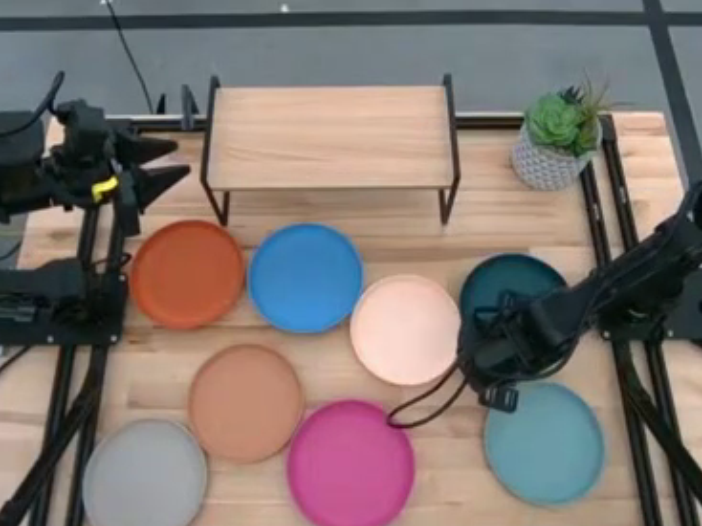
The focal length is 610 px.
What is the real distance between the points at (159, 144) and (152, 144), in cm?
0.9
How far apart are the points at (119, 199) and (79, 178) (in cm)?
7.1
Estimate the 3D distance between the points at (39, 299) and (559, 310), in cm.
72.7
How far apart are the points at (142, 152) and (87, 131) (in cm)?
11.2
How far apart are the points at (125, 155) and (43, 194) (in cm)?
11.5
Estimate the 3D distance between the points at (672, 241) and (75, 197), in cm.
66.2
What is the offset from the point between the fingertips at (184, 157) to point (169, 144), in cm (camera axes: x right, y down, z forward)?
-2.1, -1.7, 0.6
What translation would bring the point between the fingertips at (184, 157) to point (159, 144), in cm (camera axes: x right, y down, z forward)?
-3.1, -1.7, 0.1
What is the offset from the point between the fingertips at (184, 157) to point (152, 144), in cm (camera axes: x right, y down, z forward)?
-3.9, -1.6, -0.3
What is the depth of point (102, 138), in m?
0.655
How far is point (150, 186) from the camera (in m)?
0.708
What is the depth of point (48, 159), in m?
0.670
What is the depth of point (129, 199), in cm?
64.0
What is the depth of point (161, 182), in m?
0.712
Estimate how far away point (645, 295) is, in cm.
88.6
